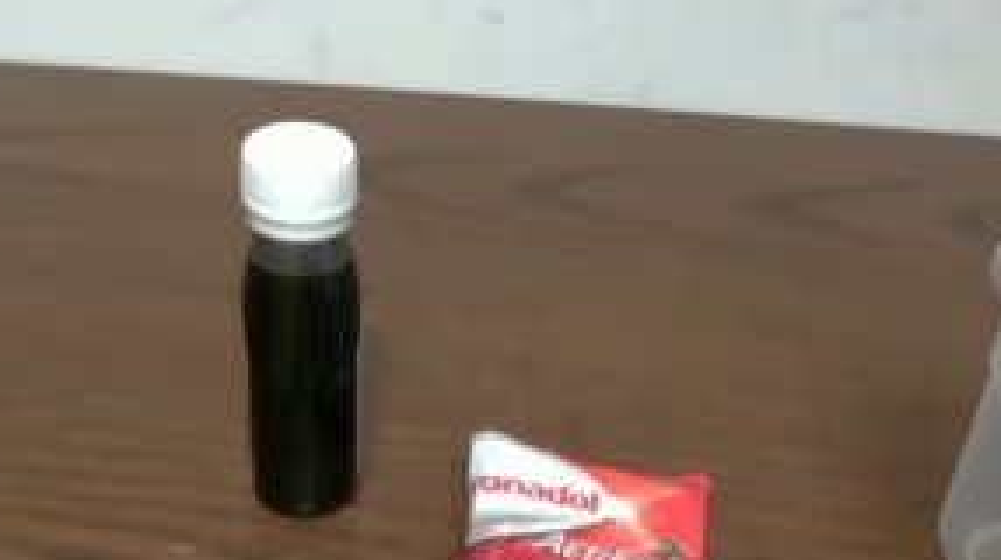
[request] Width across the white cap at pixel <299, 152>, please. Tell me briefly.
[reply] Close to 2.8 cm.
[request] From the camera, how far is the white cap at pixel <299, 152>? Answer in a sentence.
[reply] The white cap at pixel <299, 152> sits about 29.1 cm away.
